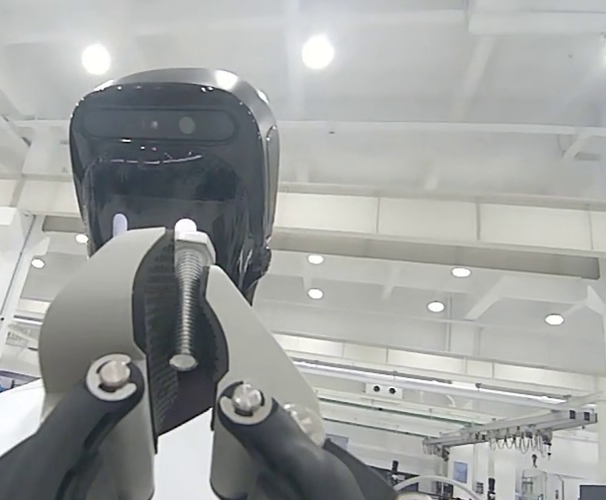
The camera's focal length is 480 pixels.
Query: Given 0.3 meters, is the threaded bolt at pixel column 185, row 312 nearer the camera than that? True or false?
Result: true
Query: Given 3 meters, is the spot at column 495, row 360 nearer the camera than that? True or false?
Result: false
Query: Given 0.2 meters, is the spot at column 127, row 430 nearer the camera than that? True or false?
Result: true
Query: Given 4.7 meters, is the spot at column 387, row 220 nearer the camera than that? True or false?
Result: false
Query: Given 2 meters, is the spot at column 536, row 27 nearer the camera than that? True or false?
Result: false
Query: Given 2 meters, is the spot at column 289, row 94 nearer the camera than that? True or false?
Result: false
